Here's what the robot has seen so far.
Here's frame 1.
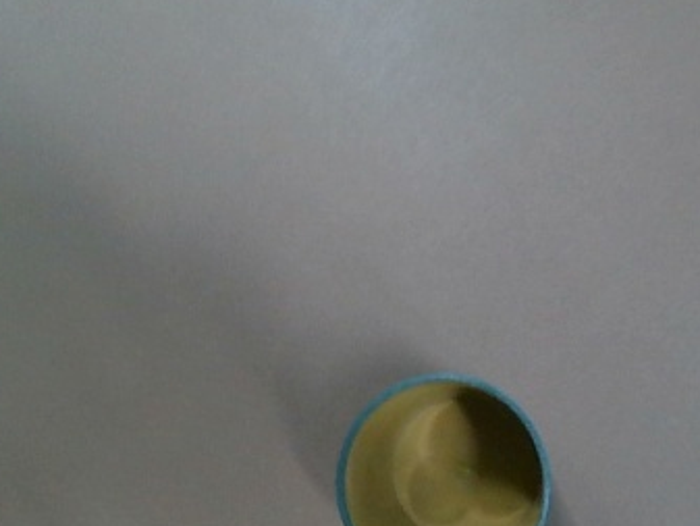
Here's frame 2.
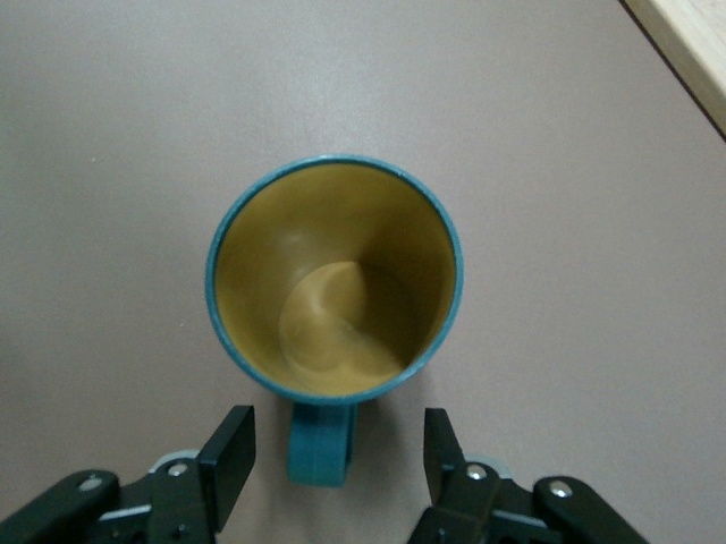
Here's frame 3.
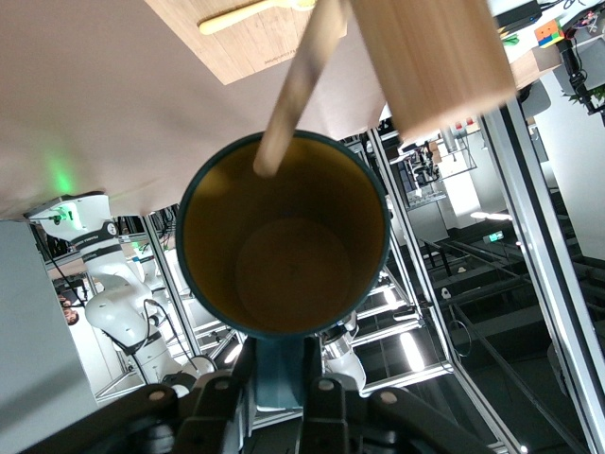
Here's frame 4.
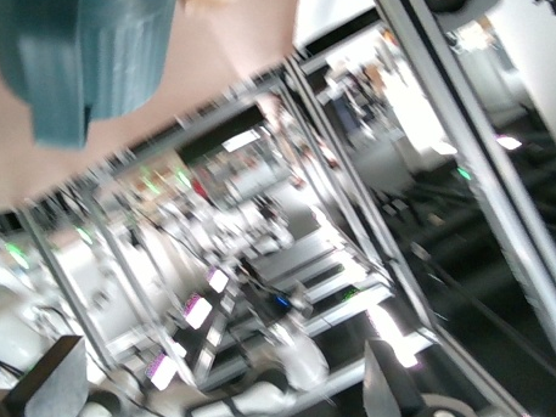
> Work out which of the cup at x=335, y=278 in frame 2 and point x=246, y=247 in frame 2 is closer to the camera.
point x=246, y=247 in frame 2
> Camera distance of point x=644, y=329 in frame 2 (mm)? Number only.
227
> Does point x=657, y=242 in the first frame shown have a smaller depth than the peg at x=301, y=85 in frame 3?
Nope.
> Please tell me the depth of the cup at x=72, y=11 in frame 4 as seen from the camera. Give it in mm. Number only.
139
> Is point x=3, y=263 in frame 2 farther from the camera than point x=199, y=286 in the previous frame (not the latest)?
Yep.
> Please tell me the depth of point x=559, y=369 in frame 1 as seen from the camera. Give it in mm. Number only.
387
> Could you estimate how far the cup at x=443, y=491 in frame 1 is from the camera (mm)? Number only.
386
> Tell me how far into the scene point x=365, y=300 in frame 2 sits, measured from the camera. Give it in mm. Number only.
230
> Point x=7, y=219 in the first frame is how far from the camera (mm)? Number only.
477
